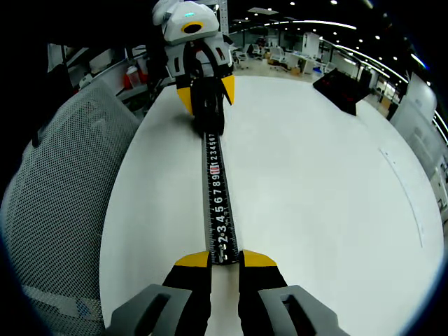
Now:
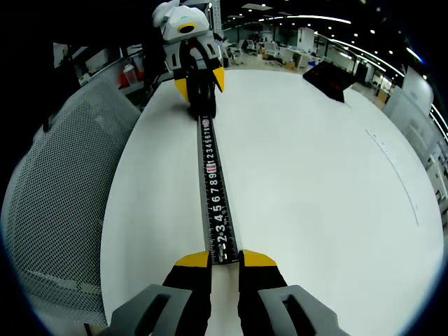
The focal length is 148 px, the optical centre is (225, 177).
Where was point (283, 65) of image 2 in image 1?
[288, 70]
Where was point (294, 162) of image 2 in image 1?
[308, 190]
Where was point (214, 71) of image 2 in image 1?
[223, 79]
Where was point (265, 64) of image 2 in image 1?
[270, 69]
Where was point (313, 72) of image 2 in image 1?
[323, 81]
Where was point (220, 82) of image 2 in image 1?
[229, 93]
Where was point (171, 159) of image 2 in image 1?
[171, 182]
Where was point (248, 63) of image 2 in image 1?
[253, 68]
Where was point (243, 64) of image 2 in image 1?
[249, 69]
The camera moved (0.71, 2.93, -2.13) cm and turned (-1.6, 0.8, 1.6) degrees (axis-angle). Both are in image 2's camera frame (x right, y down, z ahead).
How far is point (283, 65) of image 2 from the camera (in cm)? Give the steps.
Match in image 1: (288, 70)
Lens distortion: too large to triangulate
Estimated depth: about 290.2 cm
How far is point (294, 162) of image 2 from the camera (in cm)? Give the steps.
Match in image 1: (308, 190)
Lens distortion: too large to triangulate
Estimated depth: about 18.6 cm
